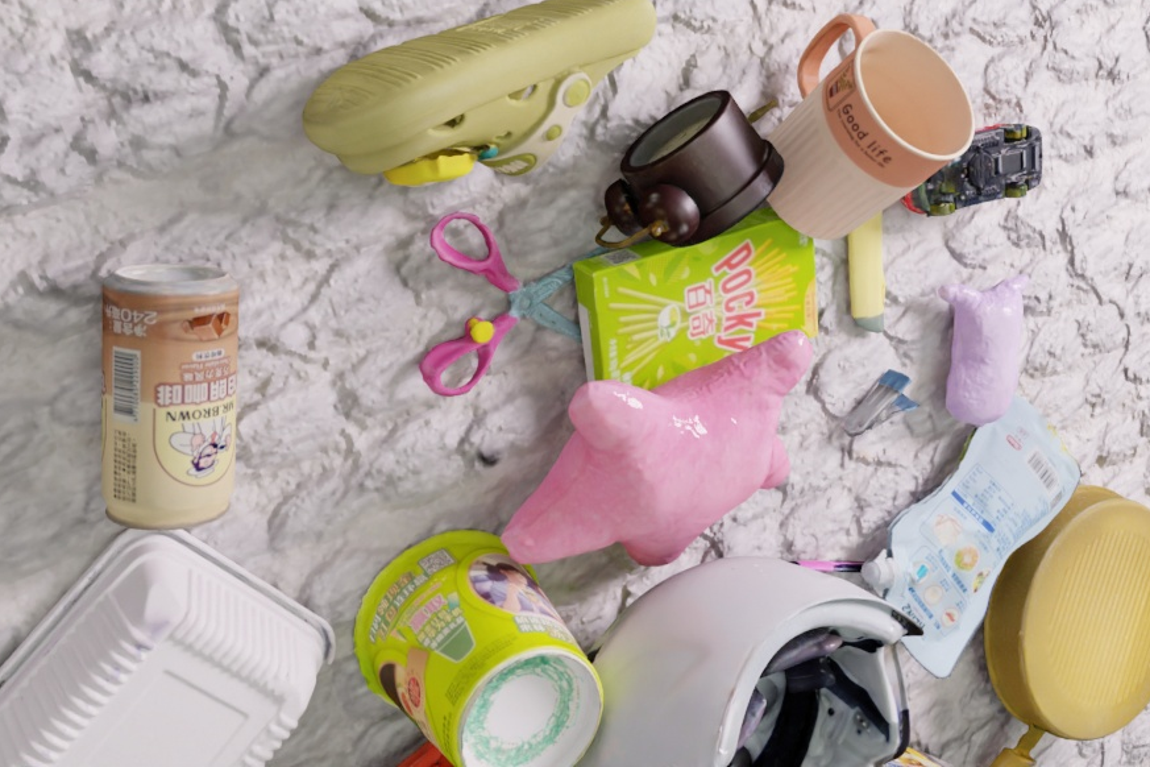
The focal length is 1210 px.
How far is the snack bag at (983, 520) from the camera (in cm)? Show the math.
Edges: (1049, 427), (902, 644)
True size ≈ 18.8 cm
Size in pixels = √((1049 - 902)² + (644 - 427)²) = 262 px
Depth = focal length · true size / size in pixels = 1210 · 18.8 / 262 = 86.8 cm
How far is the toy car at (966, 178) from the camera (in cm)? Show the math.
Edges: (903, 198), (1042, 164)
True size ≈ 9.6 cm
Size in pixels = √((1042 - 903)² + (198 - 164)²) = 143 px
Depth = focal length · true size / size in pixels = 1210 · 9.6 / 143 = 81.2 cm
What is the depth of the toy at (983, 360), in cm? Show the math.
Edges: (969, 286), (976, 426)
True size ≈ 9.9 cm
Size in pixels = √((976 - 969)² + (426 - 286)²) = 140 px
Depth = focal length · true size / size in pixels = 1210 · 9.9 / 140 = 85.6 cm
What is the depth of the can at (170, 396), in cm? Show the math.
Edges: (170, 264), (170, 529)
True size ≈ 12.4 cm
Size in pixels = 529 - 264 = 265 px
Depth = focal length · true size / size in pixels = 1210 · 12.4 / 265 = 56.6 cm
